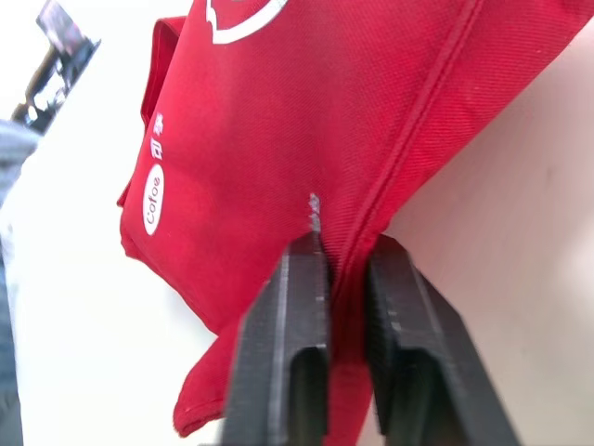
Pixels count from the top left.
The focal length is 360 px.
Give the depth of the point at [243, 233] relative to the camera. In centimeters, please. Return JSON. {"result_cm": 12.4}
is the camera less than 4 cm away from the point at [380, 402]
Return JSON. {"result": false}
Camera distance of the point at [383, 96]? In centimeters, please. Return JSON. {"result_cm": 7.2}
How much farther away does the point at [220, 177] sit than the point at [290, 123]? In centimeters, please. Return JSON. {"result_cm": 2.8}
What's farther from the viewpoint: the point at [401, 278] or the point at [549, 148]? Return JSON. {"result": "point at [549, 148]"}
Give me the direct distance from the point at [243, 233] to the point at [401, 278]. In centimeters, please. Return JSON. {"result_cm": 6.9}
